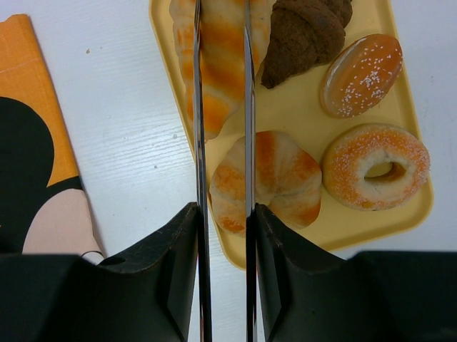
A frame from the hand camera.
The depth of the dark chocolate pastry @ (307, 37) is 24.9cm.
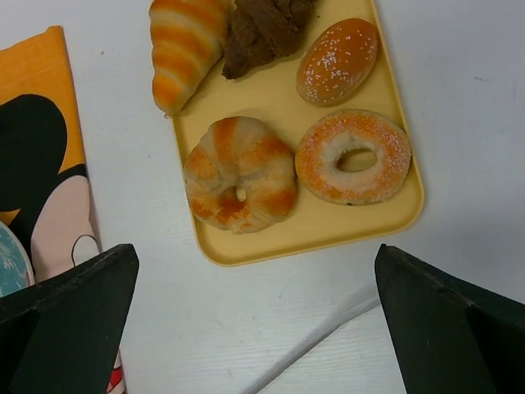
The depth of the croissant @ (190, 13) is 36.9cm.
